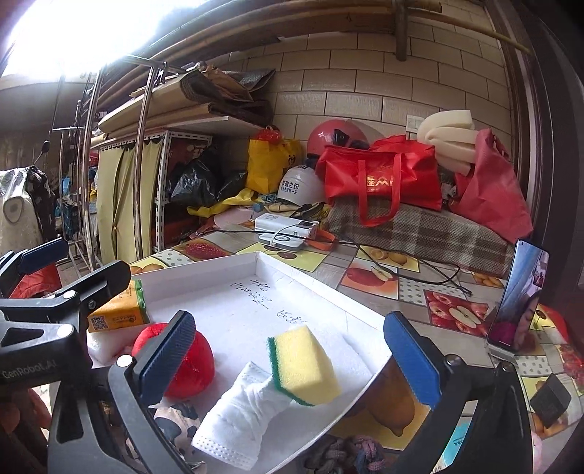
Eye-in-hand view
From the lens, the surface at (x=164, y=404) is about twelve centimetres away.
The nearer to the camera, of the surface at (x=443, y=338) and the surface at (x=414, y=146), is the surface at (x=443, y=338).
The surface at (x=132, y=381) and the surface at (x=258, y=176) differ in depth, and the closer of them is the surface at (x=132, y=381).
Taking depth into account, the surface at (x=164, y=404) and the surface at (x=132, y=381) are eleven centimetres apart.
The image puts the surface at (x=113, y=146) at a depth of one hundred seven centimetres.
